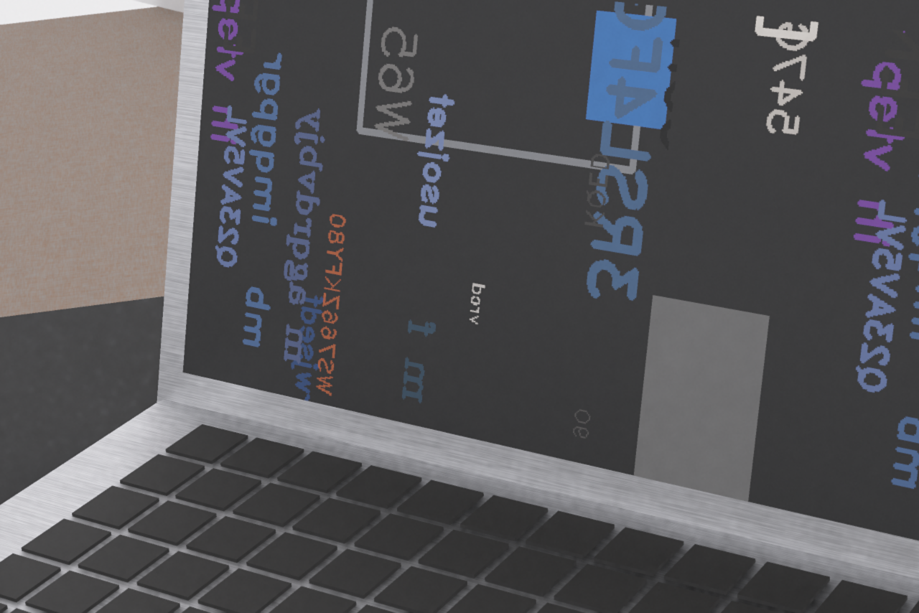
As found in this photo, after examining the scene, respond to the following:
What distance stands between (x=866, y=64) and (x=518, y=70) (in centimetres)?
9.3

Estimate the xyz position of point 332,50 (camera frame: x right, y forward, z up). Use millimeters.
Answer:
(-34, 574, 68)

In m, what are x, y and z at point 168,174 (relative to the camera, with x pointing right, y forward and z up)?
(-0.471, 3.496, 0.213)

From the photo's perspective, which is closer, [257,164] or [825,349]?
[825,349]

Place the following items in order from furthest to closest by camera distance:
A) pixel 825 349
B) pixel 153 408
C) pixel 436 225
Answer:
pixel 153 408 > pixel 436 225 > pixel 825 349

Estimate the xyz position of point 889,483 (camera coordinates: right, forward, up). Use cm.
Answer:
(10.0, 50.1, -4.1)

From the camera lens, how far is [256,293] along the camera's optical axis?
0.595m

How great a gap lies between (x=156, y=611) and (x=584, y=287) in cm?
13.2

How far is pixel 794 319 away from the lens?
1.675ft

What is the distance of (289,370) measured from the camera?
1.940 ft

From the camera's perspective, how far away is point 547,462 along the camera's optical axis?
0.551 m

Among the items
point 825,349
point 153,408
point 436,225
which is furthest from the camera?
point 153,408

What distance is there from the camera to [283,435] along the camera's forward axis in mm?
591

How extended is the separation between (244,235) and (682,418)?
140mm

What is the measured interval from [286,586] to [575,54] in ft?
0.487

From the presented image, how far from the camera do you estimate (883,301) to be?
0.498 metres

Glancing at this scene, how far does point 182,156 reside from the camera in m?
0.605

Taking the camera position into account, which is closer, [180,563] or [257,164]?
[180,563]

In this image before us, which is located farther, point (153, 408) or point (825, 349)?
point (153, 408)

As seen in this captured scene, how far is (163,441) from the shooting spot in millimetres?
593

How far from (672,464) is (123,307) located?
0.244 metres

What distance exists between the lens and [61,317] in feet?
2.314

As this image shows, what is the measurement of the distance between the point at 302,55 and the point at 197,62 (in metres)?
0.037
